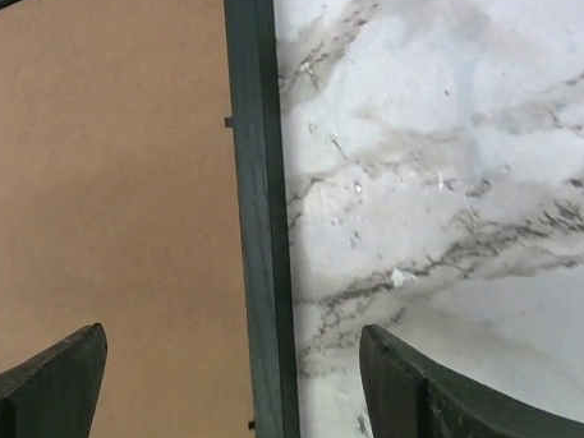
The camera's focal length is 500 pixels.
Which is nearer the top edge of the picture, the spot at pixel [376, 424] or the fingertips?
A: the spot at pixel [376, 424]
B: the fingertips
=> B
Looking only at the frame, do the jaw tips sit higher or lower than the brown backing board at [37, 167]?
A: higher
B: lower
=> B
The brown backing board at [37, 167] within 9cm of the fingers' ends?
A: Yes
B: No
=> B
